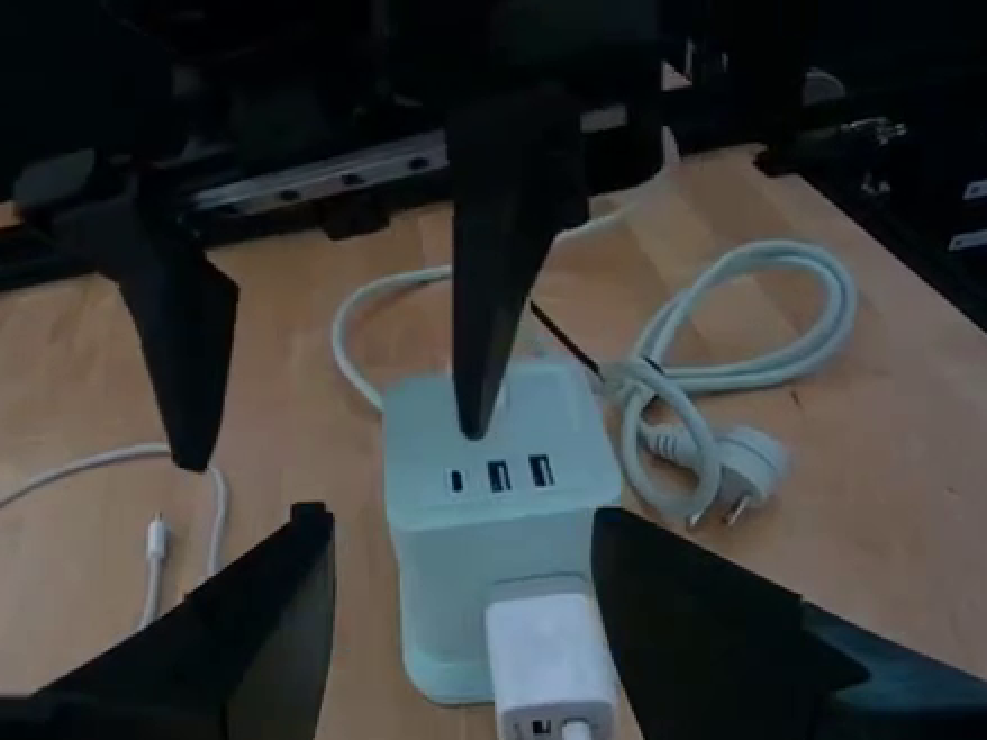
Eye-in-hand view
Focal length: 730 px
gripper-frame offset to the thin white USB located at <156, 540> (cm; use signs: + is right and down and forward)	[-11.8, 11.2, 19.4]
